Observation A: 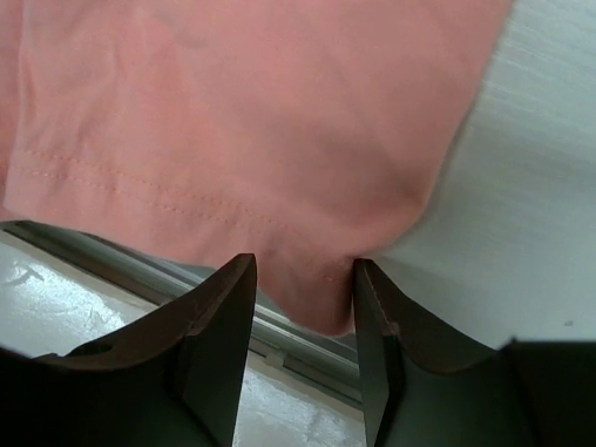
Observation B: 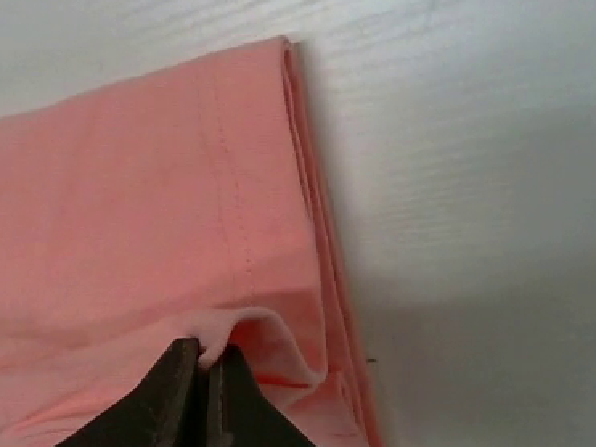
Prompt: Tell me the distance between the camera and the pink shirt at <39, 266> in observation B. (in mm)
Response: 211 mm

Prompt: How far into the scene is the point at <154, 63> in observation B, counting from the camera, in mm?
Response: 187 mm

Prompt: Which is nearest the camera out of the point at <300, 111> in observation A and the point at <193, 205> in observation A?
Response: The point at <300, 111> in observation A

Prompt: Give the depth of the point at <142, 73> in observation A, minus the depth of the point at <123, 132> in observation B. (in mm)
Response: -37 mm

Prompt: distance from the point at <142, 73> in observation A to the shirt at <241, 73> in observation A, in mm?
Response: 36 mm

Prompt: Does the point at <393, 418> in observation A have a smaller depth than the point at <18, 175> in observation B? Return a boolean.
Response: True

